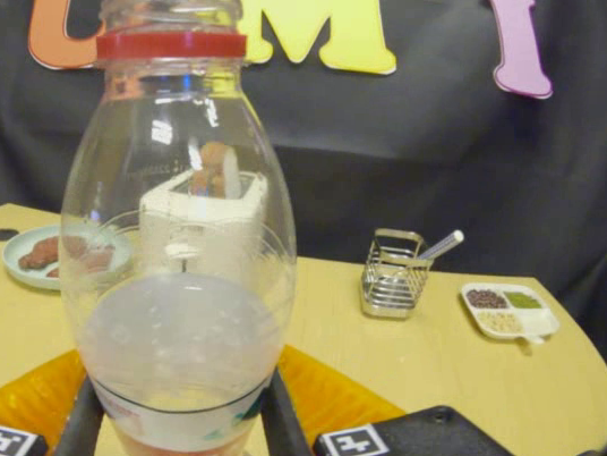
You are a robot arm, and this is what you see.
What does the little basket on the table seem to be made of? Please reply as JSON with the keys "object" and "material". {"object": "basket", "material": "metal wire"}
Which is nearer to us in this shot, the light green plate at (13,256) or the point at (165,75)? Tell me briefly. The point at (165,75) is nearer the lens.
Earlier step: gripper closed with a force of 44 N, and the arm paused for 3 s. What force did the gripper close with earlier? The gripper closed with a force of 44 N.
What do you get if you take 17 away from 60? Forty-three
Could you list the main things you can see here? Bottle, toaster, plate, wire basket, divided dish
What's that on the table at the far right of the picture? A white divided dish
